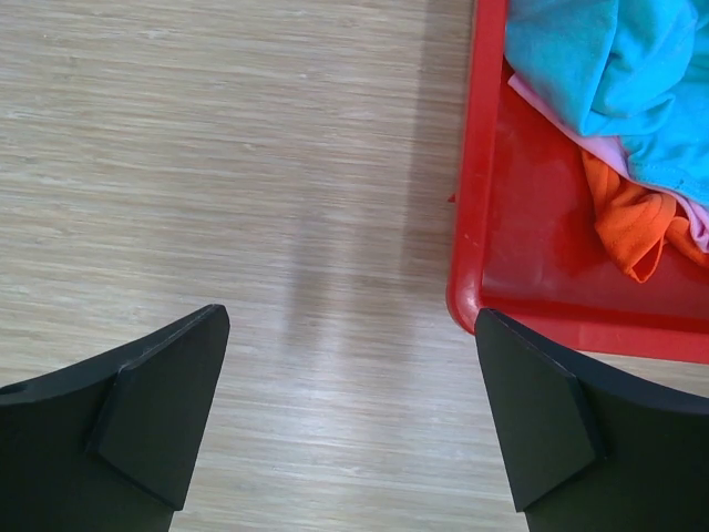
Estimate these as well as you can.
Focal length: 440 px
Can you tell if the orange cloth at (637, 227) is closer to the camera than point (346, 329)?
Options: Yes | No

Yes

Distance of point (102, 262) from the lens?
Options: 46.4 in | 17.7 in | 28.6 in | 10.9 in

10.9 in

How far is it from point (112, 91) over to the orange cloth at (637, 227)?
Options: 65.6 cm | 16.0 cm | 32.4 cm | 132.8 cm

32.4 cm

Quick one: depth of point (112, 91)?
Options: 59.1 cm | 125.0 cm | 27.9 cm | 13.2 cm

27.9 cm

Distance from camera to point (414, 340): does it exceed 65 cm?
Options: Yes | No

No

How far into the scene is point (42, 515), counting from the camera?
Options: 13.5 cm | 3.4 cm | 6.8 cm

6.8 cm

